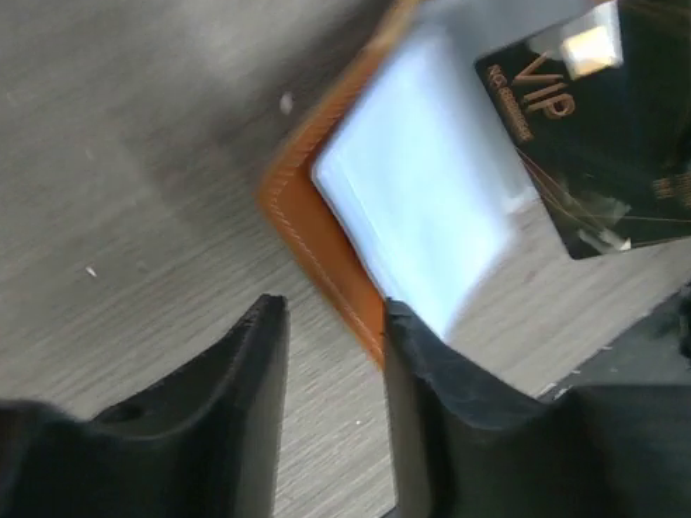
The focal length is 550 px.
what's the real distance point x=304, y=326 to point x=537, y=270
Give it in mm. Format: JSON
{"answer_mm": 113}

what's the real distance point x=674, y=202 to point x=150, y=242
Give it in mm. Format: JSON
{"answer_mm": 157}

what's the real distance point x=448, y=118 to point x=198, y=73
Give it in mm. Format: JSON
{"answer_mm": 76}

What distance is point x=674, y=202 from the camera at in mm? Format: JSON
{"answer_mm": 156}

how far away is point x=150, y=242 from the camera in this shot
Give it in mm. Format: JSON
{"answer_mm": 172}

